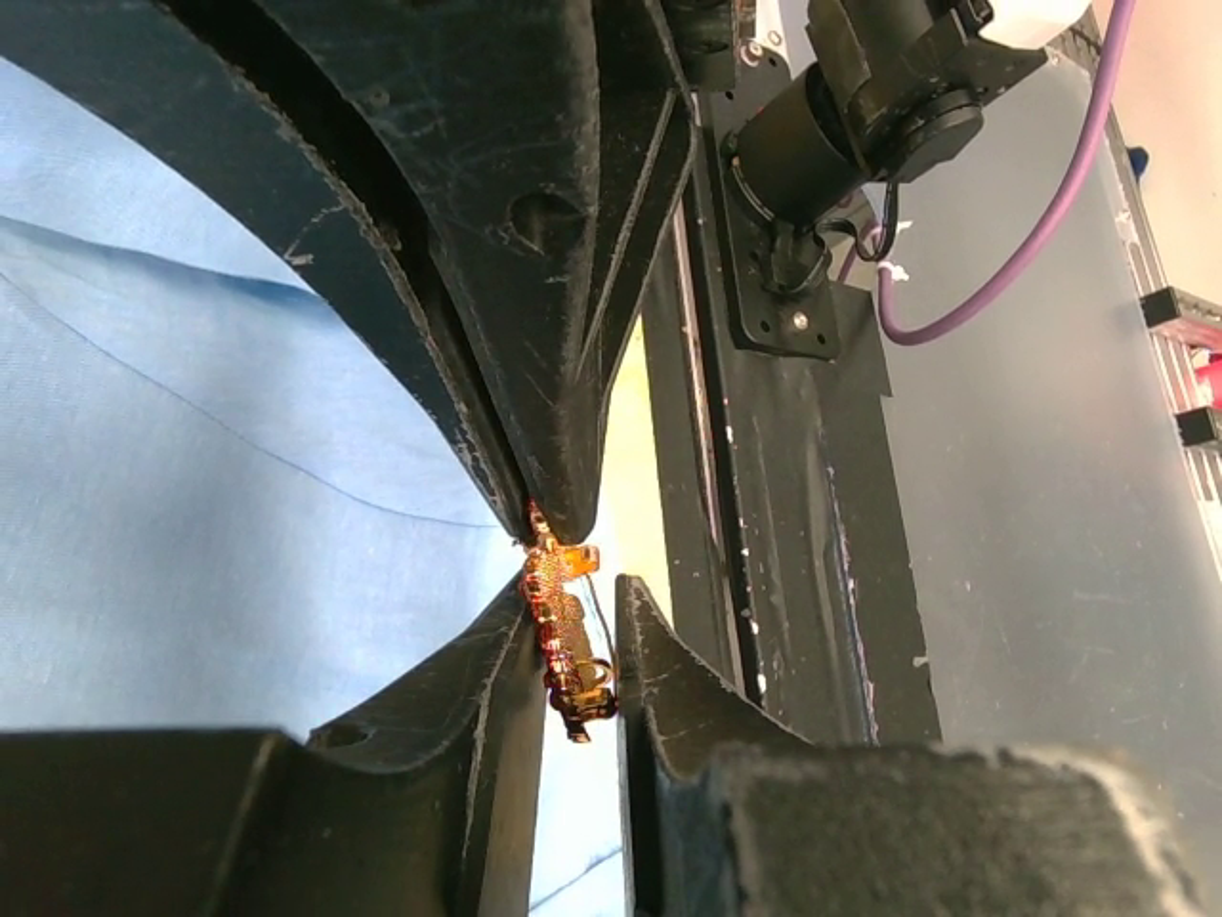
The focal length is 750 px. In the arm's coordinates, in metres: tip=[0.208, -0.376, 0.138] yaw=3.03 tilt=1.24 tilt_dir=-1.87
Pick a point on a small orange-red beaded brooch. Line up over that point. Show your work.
Small orange-red beaded brooch: pixel (560, 640)
Spot straight below the gripper: (414, 646)
Error right in the picture ≈ -0.013 m, ignoring height (the point only appears right of the landing spot because of the viewpoint)
Error up in the picture ≈ -0.012 m
Picture right, in the arm's axes = (cos(yaw), sin(yaw)) = (cos(3.03), sin(3.03)) = (-0.994, 0.111)
Picture up, in the arm's axes = (-sin(yaw), cos(yaw)) = (-0.111, -0.994)
Move = error right * picture right + error up * picture up = -0.013 * (-0.994, 0.111) + (-0.012) * (-0.111, -0.994) = (0.014, 0.010) m
New position = tip + move = (0.208, -0.376) + (0.014, 0.010) = (0.222, -0.366) m
Length of the move = sqrt(0.014^2 + 0.010^2) = 0.017 m
Already lined up (within 0.02 m)? 0.017 < 0.02, so yes
